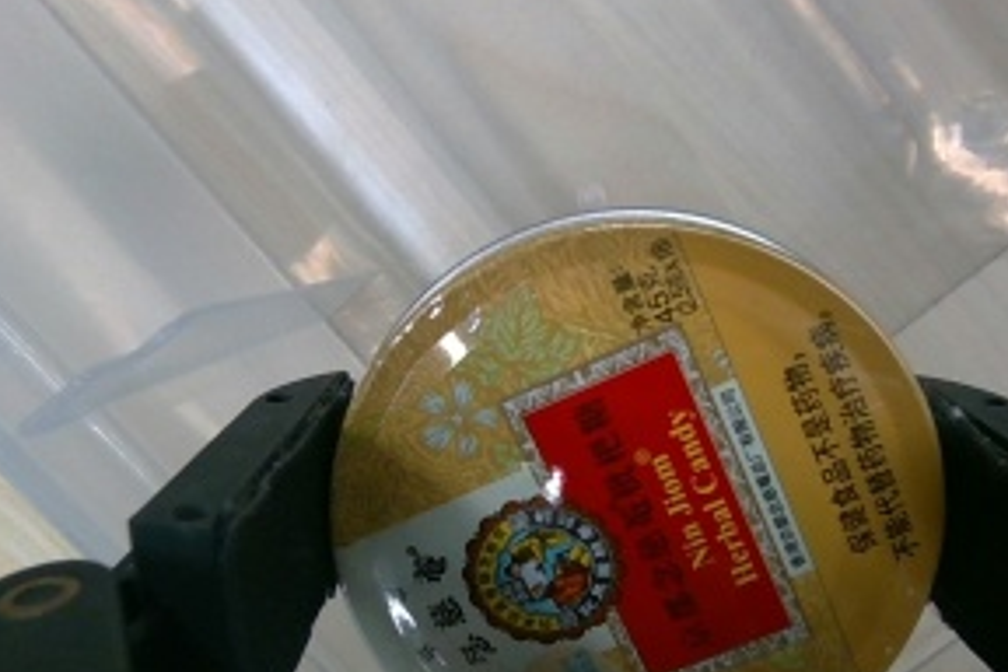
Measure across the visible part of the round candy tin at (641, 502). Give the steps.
Actual size ≈ 6.0 cm
Opposite edges: (334, 502), (939, 502)
Apparent size = 939 - 334 = 605 px
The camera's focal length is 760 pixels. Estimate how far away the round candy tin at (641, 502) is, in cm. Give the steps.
Distance = focal length * actual size / apparent size = 760 * 6.0 / 605 = 7.5 cm
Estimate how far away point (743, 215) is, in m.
0.181
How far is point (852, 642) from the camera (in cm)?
7.7
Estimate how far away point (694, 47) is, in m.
0.174
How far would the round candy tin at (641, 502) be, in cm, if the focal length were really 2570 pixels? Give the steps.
Distance = focal length * actual size / apparent size = 2570 * 6.0 / 605 = 25.5 cm
